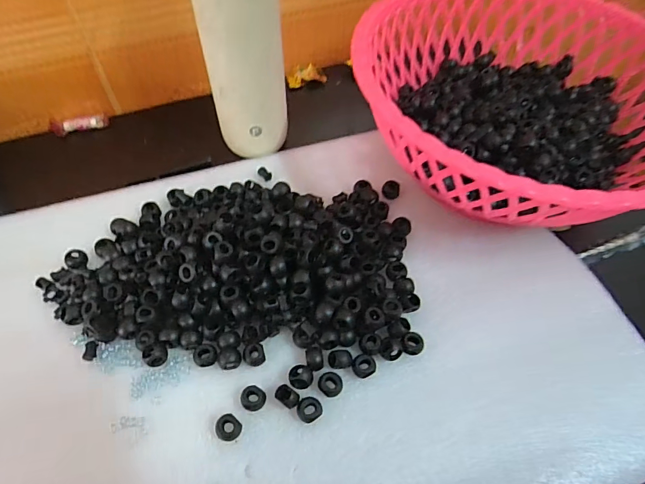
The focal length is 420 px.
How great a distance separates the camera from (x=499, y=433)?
0.289 metres

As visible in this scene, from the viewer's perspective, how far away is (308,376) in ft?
0.971

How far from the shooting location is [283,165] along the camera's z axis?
44.1cm

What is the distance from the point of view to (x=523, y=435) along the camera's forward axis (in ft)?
0.953

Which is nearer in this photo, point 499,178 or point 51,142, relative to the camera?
point 499,178

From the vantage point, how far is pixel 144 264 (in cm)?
34.1

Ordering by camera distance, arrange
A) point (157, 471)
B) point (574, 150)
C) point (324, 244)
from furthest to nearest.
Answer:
point (574, 150) > point (324, 244) > point (157, 471)

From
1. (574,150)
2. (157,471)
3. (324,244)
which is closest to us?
(157,471)

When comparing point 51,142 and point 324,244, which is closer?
point 324,244

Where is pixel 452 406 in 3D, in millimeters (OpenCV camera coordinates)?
(95, 121, 298)

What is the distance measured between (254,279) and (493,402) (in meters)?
0.201

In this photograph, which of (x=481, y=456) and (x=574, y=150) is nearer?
(x=481, y=456)

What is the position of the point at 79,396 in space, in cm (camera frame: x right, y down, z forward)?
(-17.6, 11.2, 28.9)

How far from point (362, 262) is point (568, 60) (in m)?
0.328

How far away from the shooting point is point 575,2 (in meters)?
0.461

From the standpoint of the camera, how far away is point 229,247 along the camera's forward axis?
0.325 meters

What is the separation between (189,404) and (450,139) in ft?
1.002

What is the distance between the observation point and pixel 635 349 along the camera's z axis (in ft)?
1.048

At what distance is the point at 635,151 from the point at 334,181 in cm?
28.0

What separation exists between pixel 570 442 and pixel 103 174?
20.52 inches

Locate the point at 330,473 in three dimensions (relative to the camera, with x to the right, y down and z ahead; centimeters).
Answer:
(0.5, 15.7, 27.0)

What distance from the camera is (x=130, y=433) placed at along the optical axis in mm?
278

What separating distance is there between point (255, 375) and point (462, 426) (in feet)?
0.505
